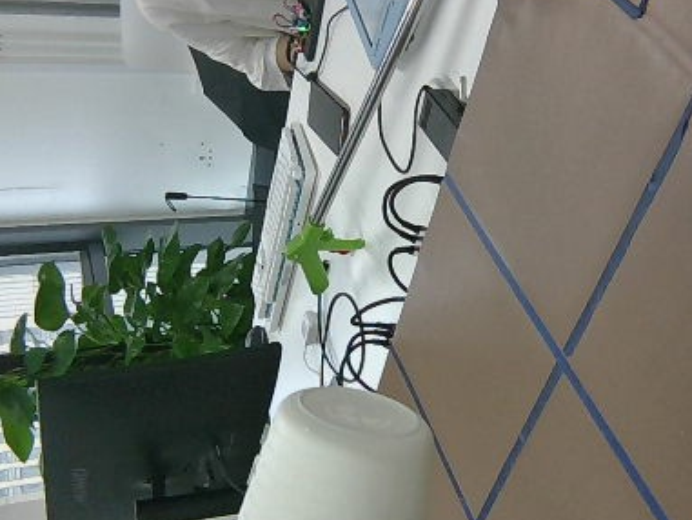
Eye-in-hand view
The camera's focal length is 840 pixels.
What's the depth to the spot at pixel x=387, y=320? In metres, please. Its depth is about 1.038 metres.
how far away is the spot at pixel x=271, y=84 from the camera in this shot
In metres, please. It's 1.886 metres away.
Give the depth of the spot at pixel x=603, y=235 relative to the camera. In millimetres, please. 583 millimetres from the camera.
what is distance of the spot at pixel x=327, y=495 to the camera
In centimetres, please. Close to 31.8 centimetres.
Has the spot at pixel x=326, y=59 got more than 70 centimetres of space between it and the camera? Yes.
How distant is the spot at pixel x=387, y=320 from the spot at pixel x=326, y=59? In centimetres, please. 46.4 centimetres
